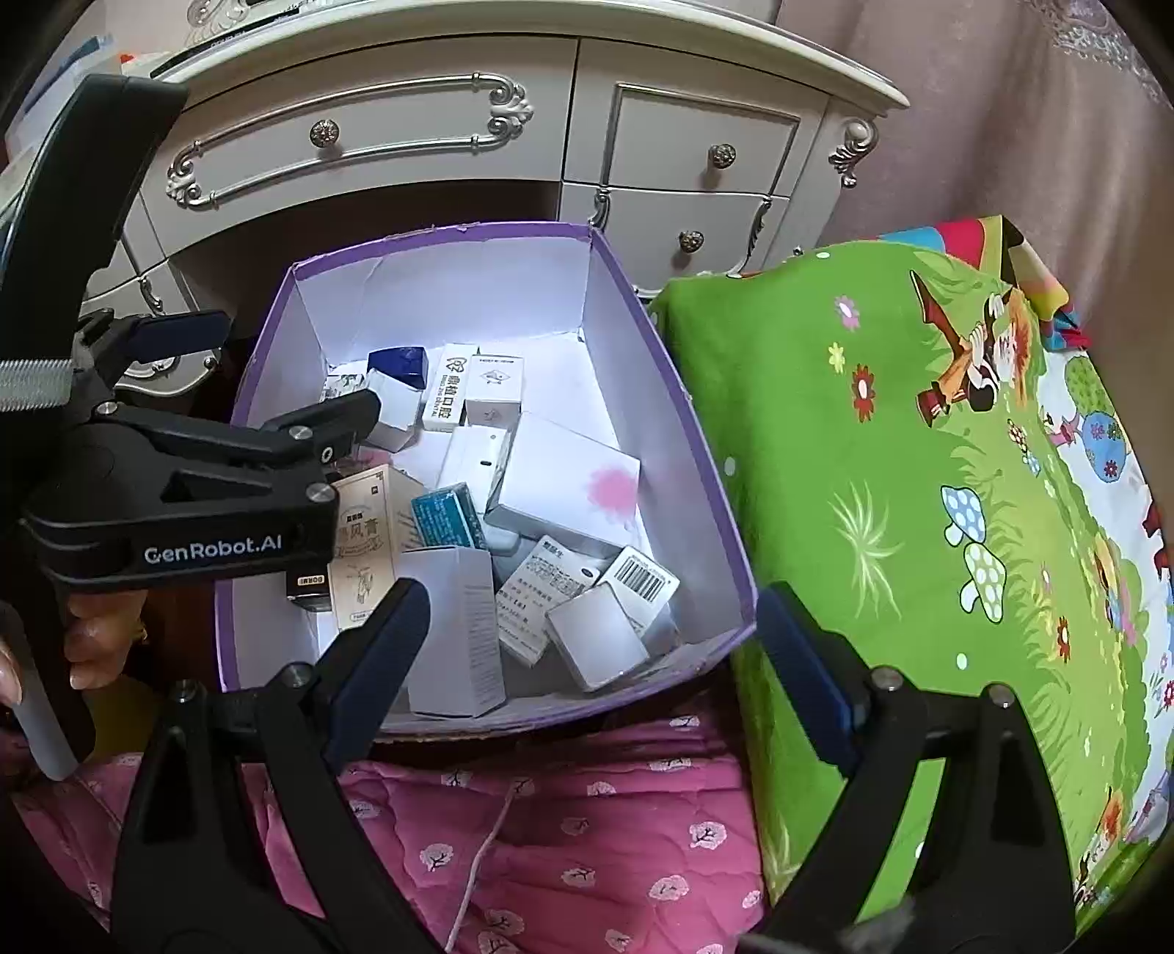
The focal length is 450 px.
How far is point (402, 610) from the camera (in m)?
0.095
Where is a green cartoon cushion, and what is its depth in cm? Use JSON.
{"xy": [918, 478], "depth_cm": 23.0}
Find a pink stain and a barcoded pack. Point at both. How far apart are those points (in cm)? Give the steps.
Pink stain: at (614, 492), depth ~ 28.3 cm
Barcoded pack: at (643, 580), depth ~ 25.0 cm
Difference across the image ~ 5.1 cm
Depth difference = 28.3 - 25.0 = 3.3 cm
Total distance = sqrt(difference across the image**2 + depth difference**2) = sqrt(5.1**2 + 3.3**2) = 6.1 cm
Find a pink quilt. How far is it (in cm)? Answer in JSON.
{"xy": [551, 845], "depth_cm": 15.6}
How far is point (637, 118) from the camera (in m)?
0.315
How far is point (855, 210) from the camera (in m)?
0.532
